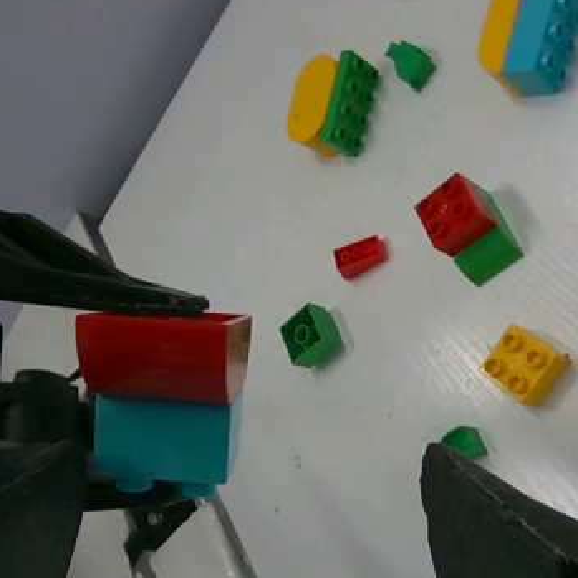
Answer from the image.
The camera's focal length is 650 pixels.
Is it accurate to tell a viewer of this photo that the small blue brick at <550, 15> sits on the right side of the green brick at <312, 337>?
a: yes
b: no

a

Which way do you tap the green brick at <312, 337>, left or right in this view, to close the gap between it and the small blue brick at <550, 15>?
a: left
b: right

b

